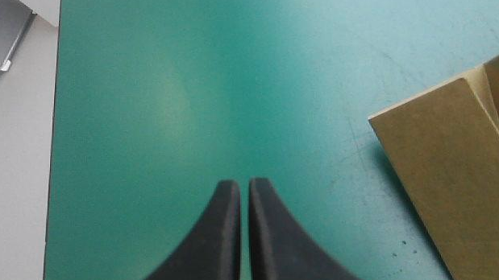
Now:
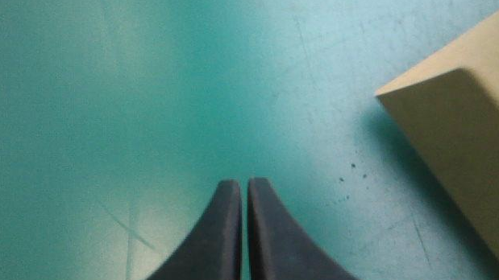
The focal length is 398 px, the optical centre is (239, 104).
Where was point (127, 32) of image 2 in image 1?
[210, 131]
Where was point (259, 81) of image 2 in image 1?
[318, 170]
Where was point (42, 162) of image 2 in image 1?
[142, 238]
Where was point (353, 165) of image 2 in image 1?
[403, 244]
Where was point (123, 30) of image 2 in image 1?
[207, 129]
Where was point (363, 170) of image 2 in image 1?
[412, 248]
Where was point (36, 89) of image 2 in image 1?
[139, 177]
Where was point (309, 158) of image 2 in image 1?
[364, 238]
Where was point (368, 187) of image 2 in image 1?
[417, 264]
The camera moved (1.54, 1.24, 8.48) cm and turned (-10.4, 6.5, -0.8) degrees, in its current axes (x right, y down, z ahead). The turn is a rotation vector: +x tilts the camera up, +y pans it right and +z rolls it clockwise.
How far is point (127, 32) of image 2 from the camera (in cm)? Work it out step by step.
Match in image 1: (210, 131)
Lens distortion: small
Corrected for the turn = (210, 131) rotated by (10.4, -6.5, 0.8) degrees = (164, 58)
Parallax in x = 164 - 127 = 37 px
Pixels from centre = 164 - 239 = -75 px
Depth = (focal length · move right - pixels from centre · move ahead) / parallax = (398 · 1.54 - (-75) · 8.48) / 37 = (612.92 - (-636)) / 37 = 1248.92 / 37 = 33.8 cm
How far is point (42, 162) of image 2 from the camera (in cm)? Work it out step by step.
Match in image 1: (142, 238)
Lens distortion: small
Corrected for the turn = (142, 238) rotated by (10.4, -6.5, 0.8) degrees = (96, 163)
Parallax in x = 96 - 42 = 54 px
Pixels from centre = 96 - 239 = -143 px
Depth = (focal length · move right - pixels from centre · move ahead) / parallax = (398 · 1.54 - (-143) · 8.48) / 54 = (612.92 - (-1212.64)) / 54 = 1825.56 / 54 = 33.8 cm
